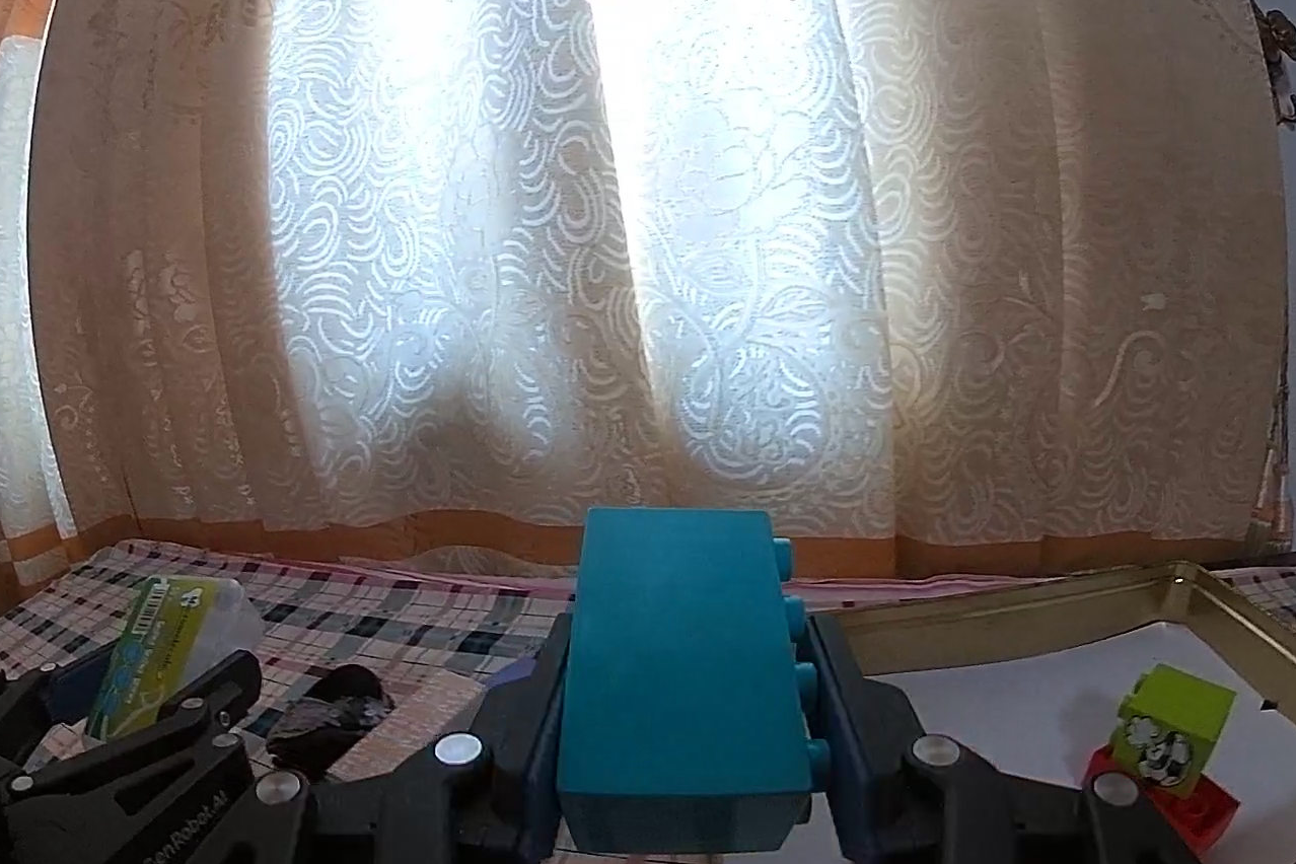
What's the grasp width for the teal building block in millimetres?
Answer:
My estimate is 38 millimetres.
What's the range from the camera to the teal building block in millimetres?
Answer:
98 millimetres, roughly.
